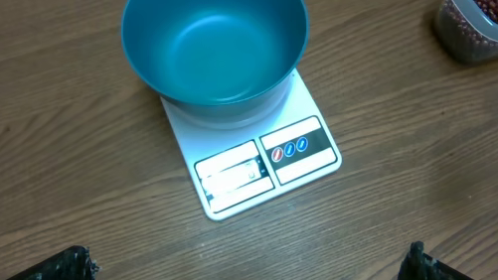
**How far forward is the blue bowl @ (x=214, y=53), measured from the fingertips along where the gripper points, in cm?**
28.7cm

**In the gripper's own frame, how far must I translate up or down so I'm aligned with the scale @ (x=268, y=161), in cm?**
8.3cm down

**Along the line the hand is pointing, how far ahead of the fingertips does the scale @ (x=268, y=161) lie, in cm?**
22.3cm

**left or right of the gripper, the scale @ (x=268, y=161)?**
Right

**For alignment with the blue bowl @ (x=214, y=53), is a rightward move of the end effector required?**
Nope

